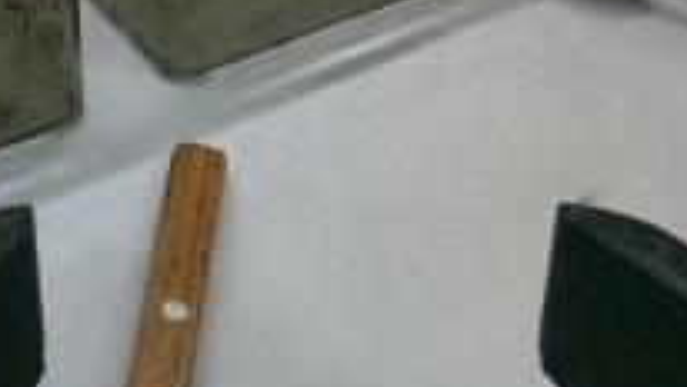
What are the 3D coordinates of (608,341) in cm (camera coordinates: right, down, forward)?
(3.0, 1.7, 8.9)

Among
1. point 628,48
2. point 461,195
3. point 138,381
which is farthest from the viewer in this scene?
point 628,48

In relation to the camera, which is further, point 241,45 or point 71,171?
point 241,45

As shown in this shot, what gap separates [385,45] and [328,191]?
84mm

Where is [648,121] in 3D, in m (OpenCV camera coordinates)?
(0.108, -0.026, 0.280)

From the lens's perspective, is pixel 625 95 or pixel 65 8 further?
pixel 625 95

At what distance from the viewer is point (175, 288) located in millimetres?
172

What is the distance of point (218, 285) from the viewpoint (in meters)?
0.19

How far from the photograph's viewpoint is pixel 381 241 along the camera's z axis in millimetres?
213

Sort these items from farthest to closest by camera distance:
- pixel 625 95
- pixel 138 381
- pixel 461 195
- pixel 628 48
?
pixel 628 48
pixel 625 95
pixel 461 195
pixel 138 381

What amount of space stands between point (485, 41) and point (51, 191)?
178mm

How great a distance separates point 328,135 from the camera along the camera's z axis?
0.24 meters

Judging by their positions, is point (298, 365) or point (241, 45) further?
point (241, 45)

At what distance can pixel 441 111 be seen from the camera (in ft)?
0.85

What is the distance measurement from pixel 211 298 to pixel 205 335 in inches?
0.45

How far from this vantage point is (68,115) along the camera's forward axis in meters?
0.21

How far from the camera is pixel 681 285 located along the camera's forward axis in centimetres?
7.9

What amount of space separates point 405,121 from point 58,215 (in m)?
0.12

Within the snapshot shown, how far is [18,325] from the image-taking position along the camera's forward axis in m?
0.08

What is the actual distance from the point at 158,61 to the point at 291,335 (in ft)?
0.36

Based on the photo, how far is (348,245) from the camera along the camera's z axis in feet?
0.69

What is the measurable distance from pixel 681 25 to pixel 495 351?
207mm

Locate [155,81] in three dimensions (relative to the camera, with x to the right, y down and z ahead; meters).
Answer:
(-0.064, -0.038, 0.240)
